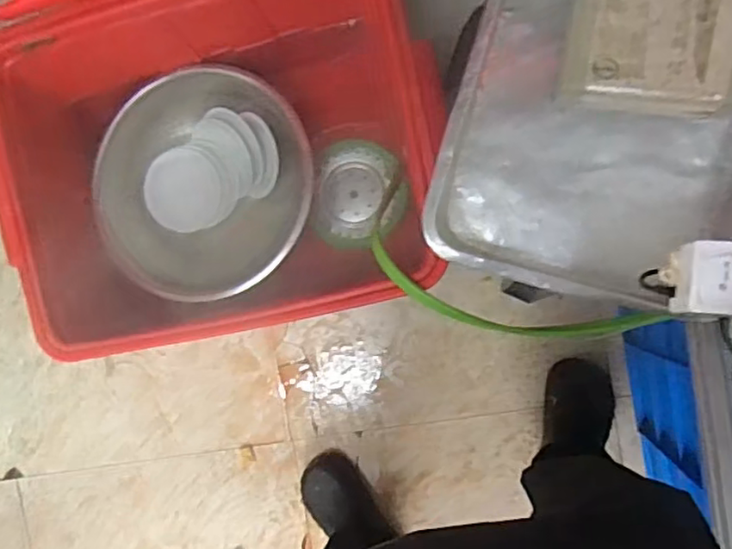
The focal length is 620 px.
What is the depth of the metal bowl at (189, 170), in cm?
100.4
